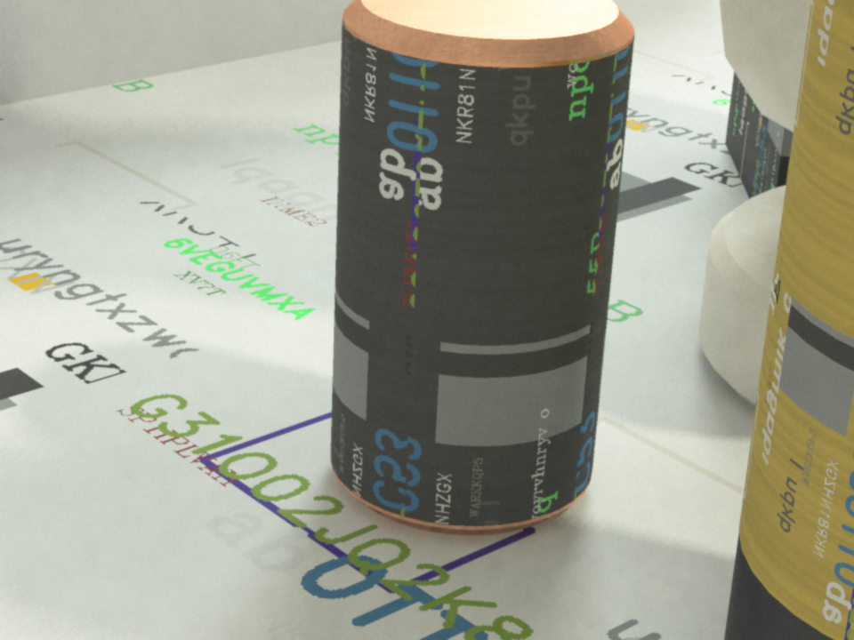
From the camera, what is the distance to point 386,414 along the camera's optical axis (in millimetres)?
419

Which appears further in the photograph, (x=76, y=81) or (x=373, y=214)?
(x=76, y=81)

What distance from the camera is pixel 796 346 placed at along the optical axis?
0.322 meters

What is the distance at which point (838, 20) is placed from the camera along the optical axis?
299 millimetres

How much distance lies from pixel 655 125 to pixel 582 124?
1.103 feet

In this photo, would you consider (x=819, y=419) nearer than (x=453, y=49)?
Yes

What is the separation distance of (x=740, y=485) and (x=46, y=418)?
0.181 m

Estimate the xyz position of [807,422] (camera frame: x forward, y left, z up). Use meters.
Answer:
(0.321, -0.068, -0.018)

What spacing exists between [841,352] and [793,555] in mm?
43

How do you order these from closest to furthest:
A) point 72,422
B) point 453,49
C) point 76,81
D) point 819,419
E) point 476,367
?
point 819,419 → point 453,49 → point 476,367 → point 72,422 → point 76,81

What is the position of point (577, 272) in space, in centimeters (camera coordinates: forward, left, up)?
(40.7, -3.4, 1.1)

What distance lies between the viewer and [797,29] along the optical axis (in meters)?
0.480

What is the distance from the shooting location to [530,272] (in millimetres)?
399

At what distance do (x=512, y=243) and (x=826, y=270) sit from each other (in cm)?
9.9

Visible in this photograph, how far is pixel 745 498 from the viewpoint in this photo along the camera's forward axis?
35.3 cm

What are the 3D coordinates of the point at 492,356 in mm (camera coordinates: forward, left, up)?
(406, -15, -8)

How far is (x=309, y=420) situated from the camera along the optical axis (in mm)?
479

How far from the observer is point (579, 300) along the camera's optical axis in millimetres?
410

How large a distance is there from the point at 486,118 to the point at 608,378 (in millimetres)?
147

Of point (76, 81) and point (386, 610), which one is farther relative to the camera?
point (76, 81)

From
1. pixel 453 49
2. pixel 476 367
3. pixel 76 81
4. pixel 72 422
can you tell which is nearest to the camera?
pixel 453 49

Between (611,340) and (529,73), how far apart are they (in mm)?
168

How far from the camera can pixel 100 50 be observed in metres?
0.727
